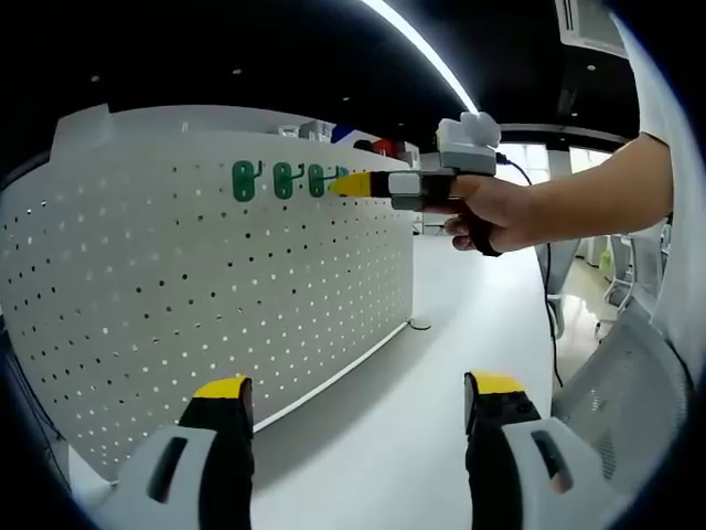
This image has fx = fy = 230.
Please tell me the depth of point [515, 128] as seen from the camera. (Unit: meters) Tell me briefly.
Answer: About 3.225 metres from the camera.
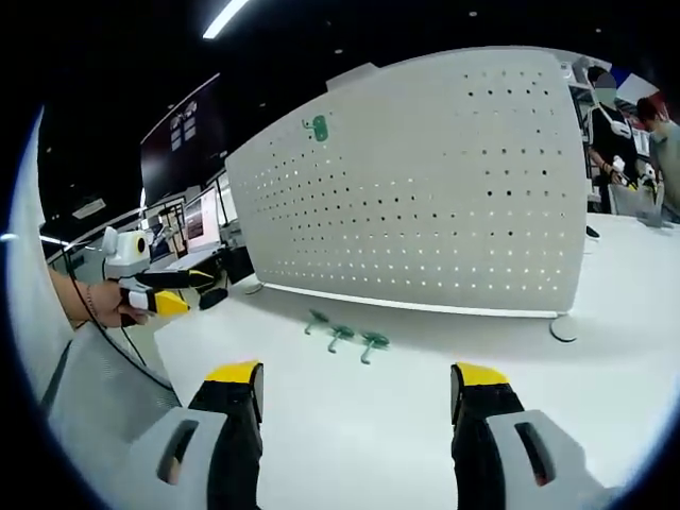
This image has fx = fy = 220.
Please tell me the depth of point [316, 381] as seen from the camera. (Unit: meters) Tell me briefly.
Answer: About 0.250 metres from the camera.
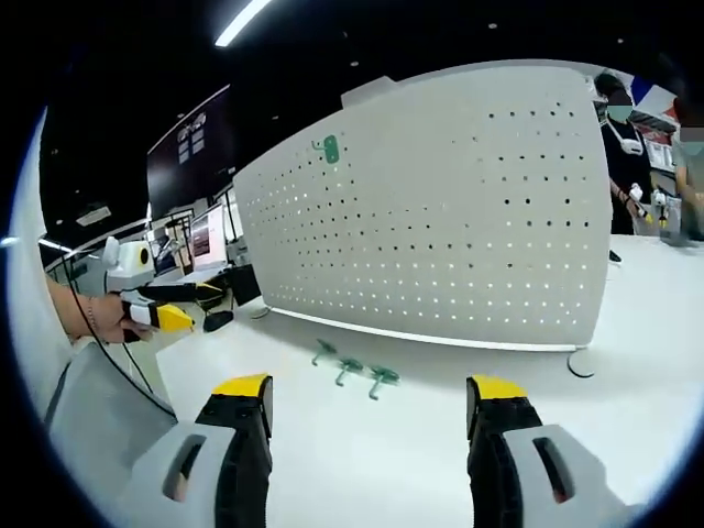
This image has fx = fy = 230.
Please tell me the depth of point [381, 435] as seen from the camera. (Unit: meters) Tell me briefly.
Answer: About 0.202 metres from the camera.
